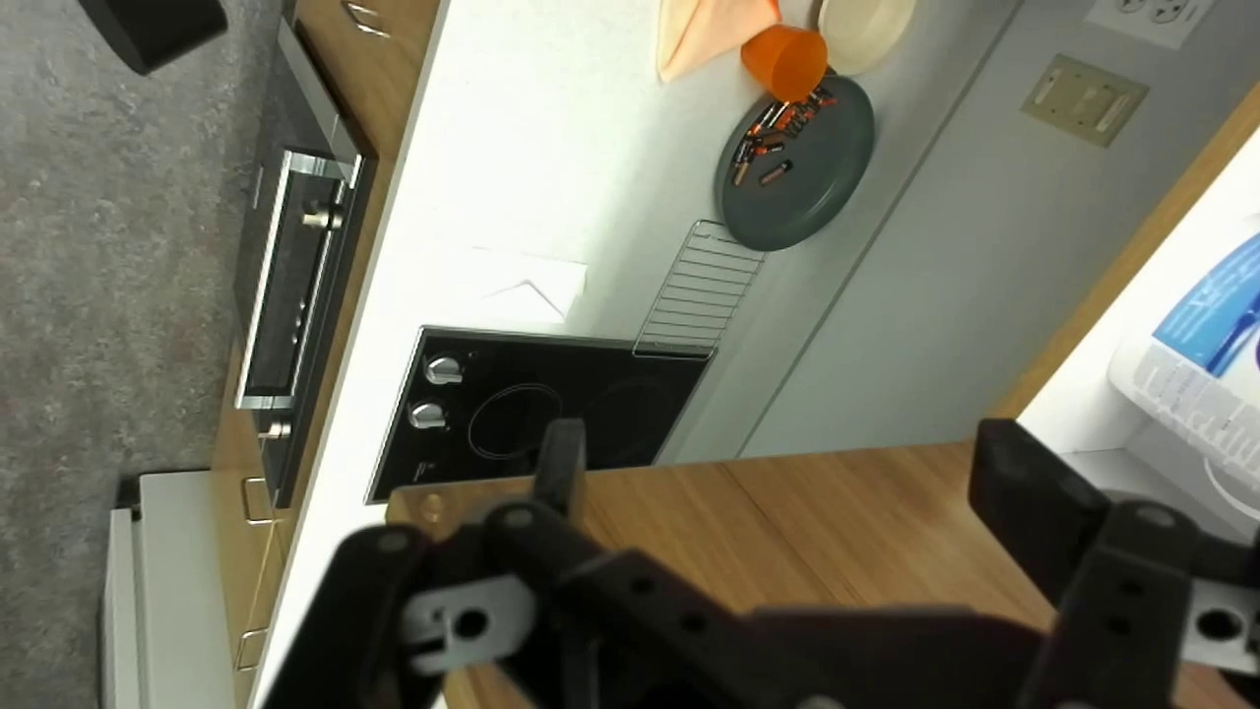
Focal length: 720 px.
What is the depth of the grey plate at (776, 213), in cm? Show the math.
Real span: about 25.2 cm
Edge pixels: (728, 227), (863, 91)
Apparent span = sqrt((863 - 728)^2 + (227 - 91)^2) = 192 px
Depth = focal length * real span / apparent span = 720 * 25.2 / 192 = 94.5 cm
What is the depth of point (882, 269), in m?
1.033
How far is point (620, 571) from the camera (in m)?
0.095
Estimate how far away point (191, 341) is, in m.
1.715
